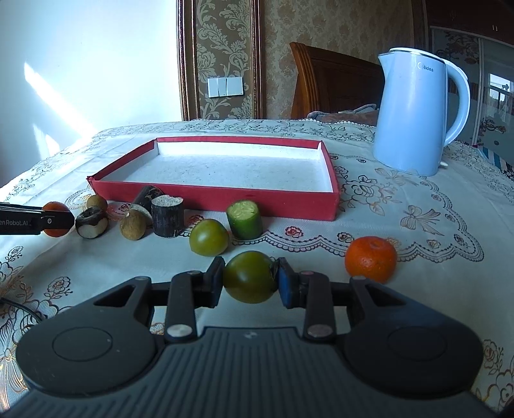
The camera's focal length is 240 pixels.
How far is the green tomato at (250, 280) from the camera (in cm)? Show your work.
Real size ≈ 2.9 cm
Endpoints: (250, 250), (250, 303)
Size in pixels = 303 - 250 = 53 px
Distance from the camera = focal length * real size / size in pixels = 240 * 2.9 / 53 = 13.1 cm
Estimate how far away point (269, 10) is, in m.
0.97
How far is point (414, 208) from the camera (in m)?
0.26
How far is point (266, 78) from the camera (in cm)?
115.5
